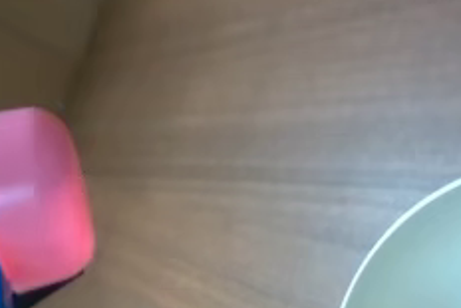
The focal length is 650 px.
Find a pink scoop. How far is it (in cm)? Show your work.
Pixel: (30, 183)
Opposite edges: (13, 109), (53, 283)
Span in pixels = √((53 - 13)² + (283 - 109)²) = 179 px
Actual span ≈ 7.3 cm
Depth = focal length · actual span / span in pixels = 650 · 7.3 / 179 = 26.5 cm
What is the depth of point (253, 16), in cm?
62.0
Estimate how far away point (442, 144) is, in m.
0.411
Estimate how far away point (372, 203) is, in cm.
44.2
